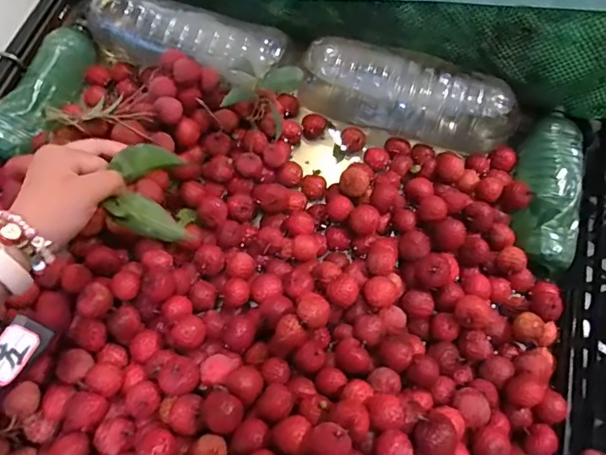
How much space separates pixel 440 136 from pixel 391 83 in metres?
0.090

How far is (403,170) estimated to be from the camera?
60.7 centimetres

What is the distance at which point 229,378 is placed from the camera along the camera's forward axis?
0.455m

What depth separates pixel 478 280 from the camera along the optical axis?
1.750 ft

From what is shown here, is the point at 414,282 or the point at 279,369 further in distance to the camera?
the point at 414,282

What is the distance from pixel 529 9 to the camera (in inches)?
22.03

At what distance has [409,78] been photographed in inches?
23.97

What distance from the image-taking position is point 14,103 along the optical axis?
60.2 cm

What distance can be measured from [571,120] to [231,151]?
1.447ft

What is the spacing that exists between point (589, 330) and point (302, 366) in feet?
1.031

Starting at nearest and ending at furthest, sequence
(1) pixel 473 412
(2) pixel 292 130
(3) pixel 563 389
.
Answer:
(1) pixel 473 412, (3) pixel 563 389, (2) pixel 292 130

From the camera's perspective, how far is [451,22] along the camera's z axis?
0.595m

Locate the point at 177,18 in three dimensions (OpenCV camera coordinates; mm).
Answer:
(-160, -266, 622)

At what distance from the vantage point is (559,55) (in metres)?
0.587

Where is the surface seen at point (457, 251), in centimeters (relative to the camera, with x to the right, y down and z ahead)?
(17.9, 2.8, 56.7)

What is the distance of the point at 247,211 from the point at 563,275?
0.371 meters

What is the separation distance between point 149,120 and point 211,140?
7.4 cm

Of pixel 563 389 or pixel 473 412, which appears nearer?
pixel 473 412

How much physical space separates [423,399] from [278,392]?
0.145 meters

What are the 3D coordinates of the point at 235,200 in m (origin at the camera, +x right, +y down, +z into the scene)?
(-0.080, -0.032, 0.578)

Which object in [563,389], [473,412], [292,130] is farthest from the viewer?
[292,130]

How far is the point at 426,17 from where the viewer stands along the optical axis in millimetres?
597

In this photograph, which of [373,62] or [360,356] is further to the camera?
[373,62]
